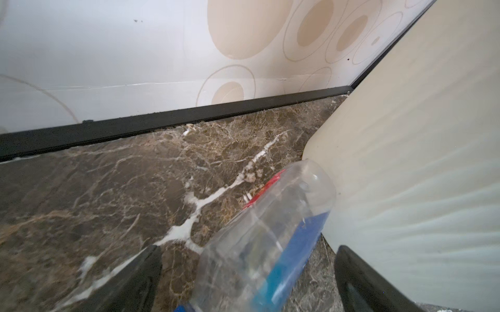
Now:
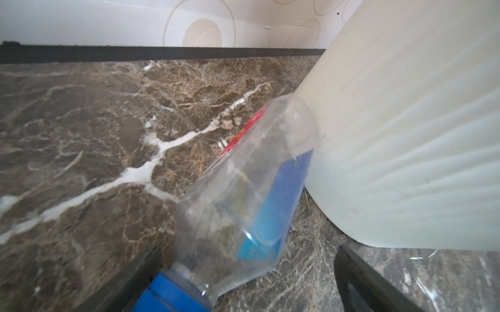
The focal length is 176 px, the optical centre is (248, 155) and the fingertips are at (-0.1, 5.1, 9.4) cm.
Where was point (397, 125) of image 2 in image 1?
[406, 198]
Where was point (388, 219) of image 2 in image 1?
[405, 278]
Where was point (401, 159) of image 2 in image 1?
[412, 228]
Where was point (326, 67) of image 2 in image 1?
[338, 130]
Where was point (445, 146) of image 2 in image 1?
[451, 225]
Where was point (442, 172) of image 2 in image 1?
[450, 245]
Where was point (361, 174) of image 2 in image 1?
[376, 234]
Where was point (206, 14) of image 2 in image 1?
[231, 79]
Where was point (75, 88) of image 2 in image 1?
[134, 158]
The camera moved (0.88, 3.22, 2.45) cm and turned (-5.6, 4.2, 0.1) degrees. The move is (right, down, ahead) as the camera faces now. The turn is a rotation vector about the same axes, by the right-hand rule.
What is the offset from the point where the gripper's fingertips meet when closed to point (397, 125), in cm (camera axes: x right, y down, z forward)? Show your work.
Same point in image 1: (406, 198)
Lens distortion: small, but non-square pixels can throw off triangulation
Depth by eye ~ 10.5 cm
Right of the camera = (x - centre x) * depth / focal length = (397 - 248) * 10.5 / 176 = 8.9 cm
Down from the camera = (y - centre y) * depth / focal length = (125 - 155) * 10.5 / 176 = -1.8 cm
From the fingertips = (right, down, depth) - fingertips = (8.9, -1.8, 10.5) - (-0.1, 5.1, 9.4) = (9.0, -6.9, 1.1) cm
Would the fingertips close on that exact spot? no
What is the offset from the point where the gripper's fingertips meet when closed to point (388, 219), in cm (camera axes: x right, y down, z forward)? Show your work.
Same point in image 1: (405, 278)
Lens distortion: small, but non-square pixels can throw off triangulation
Depth by eye ~ 13.6 cm
Right of the camera ~ 10.9 cm
Down from the camera ~ 4.7 cm
From the fingertips = (right, down, depth) - fingertips = (10.9, 4.7, 13.6) - (-0.1, 5.1, 9.4) = (11.0, -0.4, 4.2) cm
Would the fingertips close on that exact spot? no
